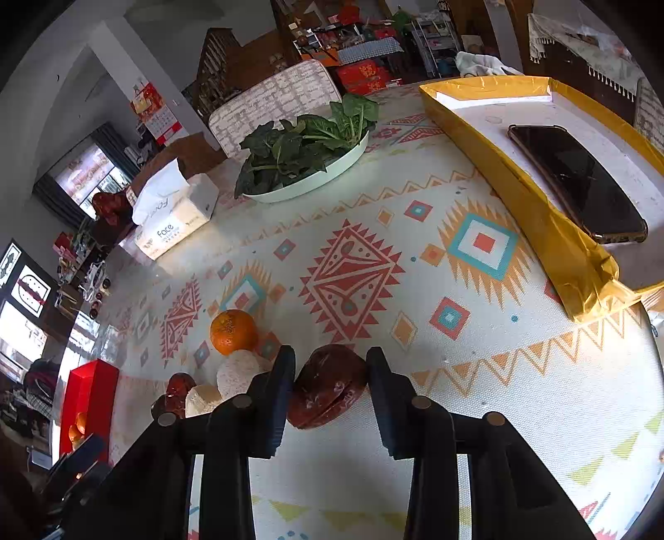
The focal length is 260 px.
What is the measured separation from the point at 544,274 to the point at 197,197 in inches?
15.19

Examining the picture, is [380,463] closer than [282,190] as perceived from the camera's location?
Yes

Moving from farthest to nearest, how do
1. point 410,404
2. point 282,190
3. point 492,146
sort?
point 282,190 > point 492,146 > point 410,404

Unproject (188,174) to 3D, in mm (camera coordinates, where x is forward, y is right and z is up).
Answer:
(723, -482, 388)

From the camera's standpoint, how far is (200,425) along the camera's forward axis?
6.7 centimetres

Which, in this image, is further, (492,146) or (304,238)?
(304,238)

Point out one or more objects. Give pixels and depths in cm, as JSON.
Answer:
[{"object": "tabletop", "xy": [477, 374], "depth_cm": 10.1}, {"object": "red date", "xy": [327, 386], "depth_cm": 10.2}, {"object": "mandarin", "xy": [233, 332], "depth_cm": 14.8}]

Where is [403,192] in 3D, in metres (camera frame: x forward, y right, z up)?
(0.190, 0.061, 0.076)

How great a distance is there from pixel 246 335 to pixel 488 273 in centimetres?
14.9

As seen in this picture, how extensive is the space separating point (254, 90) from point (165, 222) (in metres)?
0.56

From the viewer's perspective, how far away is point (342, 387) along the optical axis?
102 millimetres

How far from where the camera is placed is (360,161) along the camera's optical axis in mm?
245

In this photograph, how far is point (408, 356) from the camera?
0.12 m

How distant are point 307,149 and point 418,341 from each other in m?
0.19

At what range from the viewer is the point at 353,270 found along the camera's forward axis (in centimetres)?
16.8

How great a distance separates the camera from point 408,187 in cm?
19.2

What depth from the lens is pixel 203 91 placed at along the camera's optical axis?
7.415 feet

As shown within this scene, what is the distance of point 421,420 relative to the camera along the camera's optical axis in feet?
0.22
